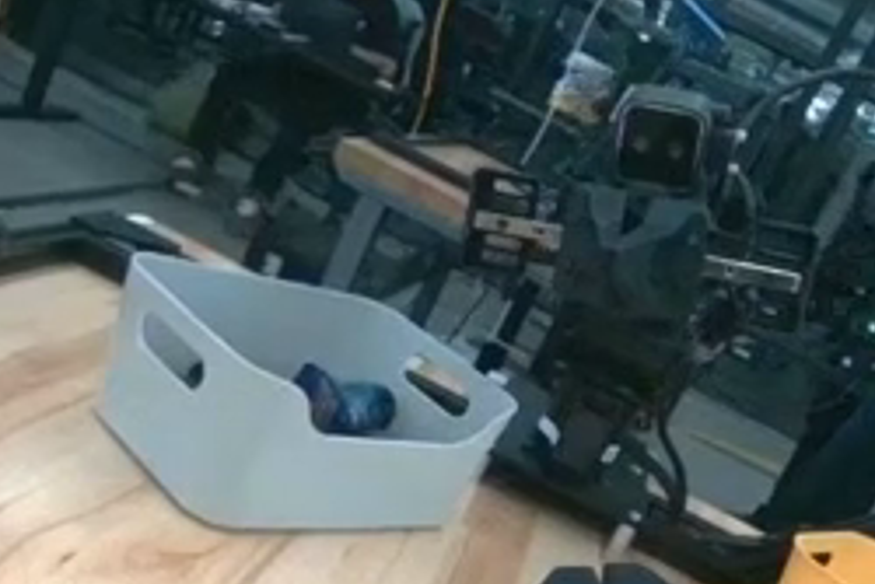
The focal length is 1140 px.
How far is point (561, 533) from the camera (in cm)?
73.6
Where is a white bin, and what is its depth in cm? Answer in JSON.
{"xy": [204, 407], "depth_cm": 51.7}
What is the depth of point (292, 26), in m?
4.415
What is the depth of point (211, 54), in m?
4.714
